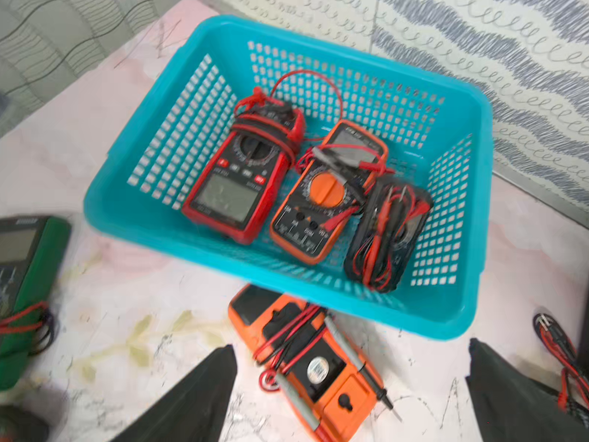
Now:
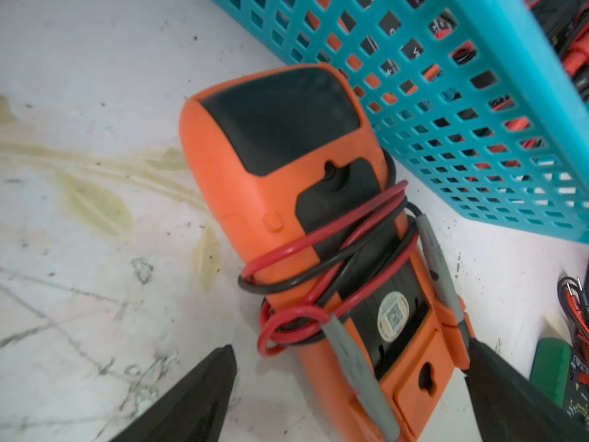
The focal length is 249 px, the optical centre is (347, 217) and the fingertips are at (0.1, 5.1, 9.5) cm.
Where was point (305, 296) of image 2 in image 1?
[270, 365]
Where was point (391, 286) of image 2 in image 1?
[315, 355]
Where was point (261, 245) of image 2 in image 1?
[254, 348]
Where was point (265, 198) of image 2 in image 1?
[252, 332]
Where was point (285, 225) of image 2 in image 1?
[259, 339]
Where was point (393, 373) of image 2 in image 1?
[321, 399]
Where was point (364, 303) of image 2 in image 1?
[297, 364]
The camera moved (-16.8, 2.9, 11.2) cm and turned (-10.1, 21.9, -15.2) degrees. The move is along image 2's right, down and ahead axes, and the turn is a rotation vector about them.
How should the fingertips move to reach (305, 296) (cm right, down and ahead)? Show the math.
In image 1: (270, 365)
Lens distortion: small
Without the rotation = (270, 365) rotated by (10.1, -21.9, 15.2) degrees = (119, 297)
Disparity in x = 119 - 305 = -186 px
Pixels from centre = 119 - 347 = -228 px
Depth = (focal length * move right - pixels from centre * move ahead) / disparity = (249 * (-16.8) - (-228) * 11.2) / (-186) = (-4183.2 - (-2553.6)) / (-186) = -1629.6 / (-186) = 8.8 cm
Right of the camera ≈ -1.5 cm
Down from the camera ≈ 2.6 cm
From the fingertips = (right, down, depth) - fingertips = (-1.5, 2.6, 8.8) - (0.1, 5.1, 9.5) = (-1.6, -2.5, -0.7) cm
Between the fingers? no
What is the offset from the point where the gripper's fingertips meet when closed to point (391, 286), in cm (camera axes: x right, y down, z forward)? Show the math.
In image 1: (315, 355)
Lens distortion: small
Without the rotation = (315, 355) rotated by (10.1, -21.9, 15.2) degrees = (181, 292)
Disparity in x = 181 - 391 = -210 px
Pixels from centre = 181 - 347 = -166 px
Depth = (focal length * move right - pixels from centre * move ahead) / disparity = (249 * (-16.8) - (-166) * 11.2) / (-210) = (-4183.2 - (-1859.2)) / (-210) = -2324 / (-210) = 11.1 cm
Right of the camera ≈ 1.9 cm
Down from the camera ≈ 2.9 cm
From the fingertips = (right, down, depth) - fingertips = (1.9, 2.9, 11.1) - (0.1, 5.1, 9.5) = (1.8, -2.2, 1.6) cm
Between the fingers? no
